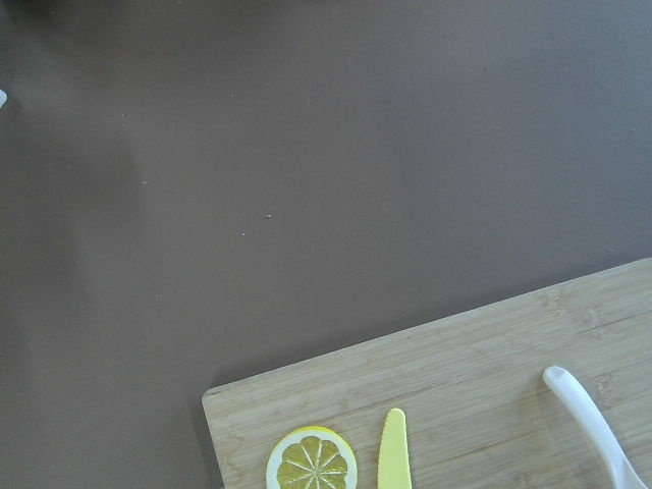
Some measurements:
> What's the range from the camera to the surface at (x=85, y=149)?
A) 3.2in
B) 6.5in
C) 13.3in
C
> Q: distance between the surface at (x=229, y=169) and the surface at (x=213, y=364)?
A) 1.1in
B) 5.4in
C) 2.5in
B
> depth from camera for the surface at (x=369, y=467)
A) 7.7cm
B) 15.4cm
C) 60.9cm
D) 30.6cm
D
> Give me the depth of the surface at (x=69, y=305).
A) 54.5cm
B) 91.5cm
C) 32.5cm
C
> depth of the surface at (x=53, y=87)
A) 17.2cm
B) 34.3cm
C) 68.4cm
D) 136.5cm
B
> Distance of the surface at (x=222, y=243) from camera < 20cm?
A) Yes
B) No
B
